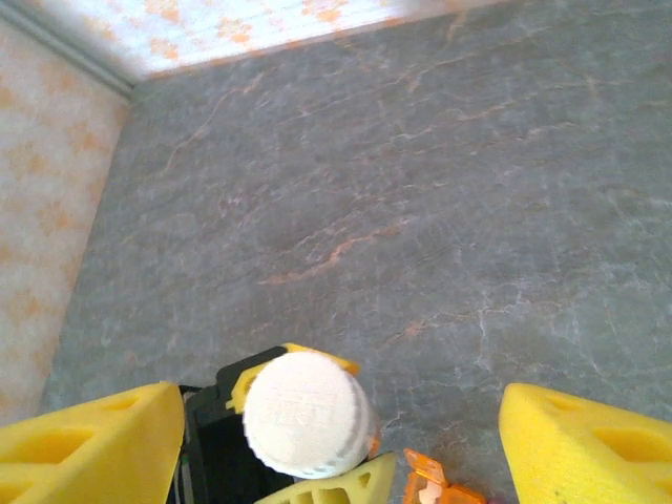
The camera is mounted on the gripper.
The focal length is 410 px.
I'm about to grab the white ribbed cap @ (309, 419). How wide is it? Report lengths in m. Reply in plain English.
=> The white ribbed cap @ (309, 419): about 0.043 meters.
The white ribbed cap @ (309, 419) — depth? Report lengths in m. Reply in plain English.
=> About 0.142 meters from the camera.
